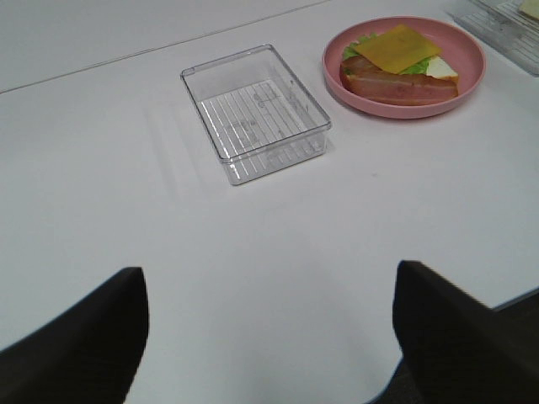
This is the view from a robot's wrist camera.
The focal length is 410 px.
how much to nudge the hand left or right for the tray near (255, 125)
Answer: Left by 1.0 cm
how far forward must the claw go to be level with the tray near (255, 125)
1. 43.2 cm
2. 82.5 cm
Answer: 1. 43.2 cm
